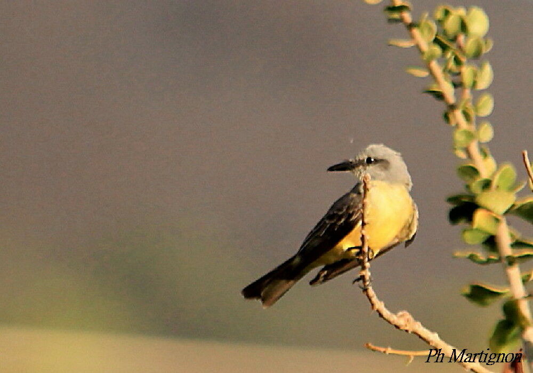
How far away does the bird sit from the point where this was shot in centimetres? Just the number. 84.9
